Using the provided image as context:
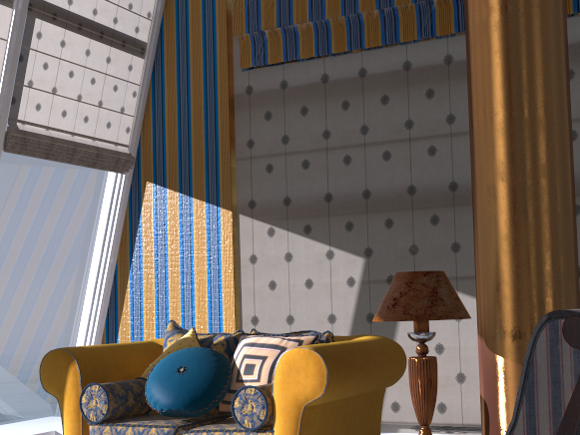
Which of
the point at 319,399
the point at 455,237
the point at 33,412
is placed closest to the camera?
the point at 319,399

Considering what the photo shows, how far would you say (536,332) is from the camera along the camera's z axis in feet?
7.59

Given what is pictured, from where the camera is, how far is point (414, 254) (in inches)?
246

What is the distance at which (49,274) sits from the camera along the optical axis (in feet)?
102

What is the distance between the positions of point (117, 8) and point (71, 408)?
340cm

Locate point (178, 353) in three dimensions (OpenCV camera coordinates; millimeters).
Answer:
(-605, 741, 4816)

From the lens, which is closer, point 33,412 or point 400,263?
point 400,263

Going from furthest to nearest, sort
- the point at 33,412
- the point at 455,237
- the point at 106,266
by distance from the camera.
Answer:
1. the point at 33,412
2. the point at 106,266
3. the point at 455,237

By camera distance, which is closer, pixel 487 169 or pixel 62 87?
pixel 487 169

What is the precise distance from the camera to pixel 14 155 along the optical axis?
100ft

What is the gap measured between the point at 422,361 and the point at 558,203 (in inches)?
39.7

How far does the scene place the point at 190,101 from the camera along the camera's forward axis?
23.7 ft

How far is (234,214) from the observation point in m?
6.99

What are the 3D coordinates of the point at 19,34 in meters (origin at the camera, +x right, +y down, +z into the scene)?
(-1.83, -1.24, 6.15)

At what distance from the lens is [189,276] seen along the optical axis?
7.10 metres

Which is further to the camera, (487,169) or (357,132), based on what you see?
(357,132)

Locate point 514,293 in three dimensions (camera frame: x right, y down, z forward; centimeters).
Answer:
(105, 36, 409)

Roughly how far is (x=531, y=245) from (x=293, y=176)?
9.60 feet

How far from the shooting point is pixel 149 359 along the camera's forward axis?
212 inches

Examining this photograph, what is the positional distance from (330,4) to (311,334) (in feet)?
9.19

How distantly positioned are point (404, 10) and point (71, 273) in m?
27.1

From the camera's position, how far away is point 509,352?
161 inches

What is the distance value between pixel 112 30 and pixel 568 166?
13.3 ft
